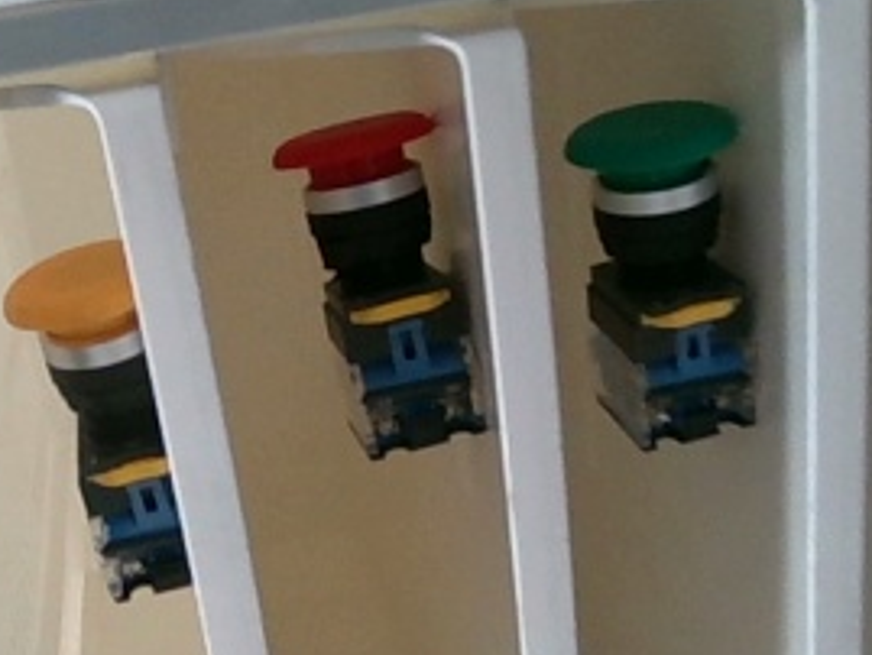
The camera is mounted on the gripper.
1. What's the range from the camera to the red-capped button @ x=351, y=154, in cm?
29 centimetres.
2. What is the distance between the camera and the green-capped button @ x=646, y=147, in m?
0.29 metres.
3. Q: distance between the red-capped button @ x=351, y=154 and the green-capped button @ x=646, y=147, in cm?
7 centimetres.
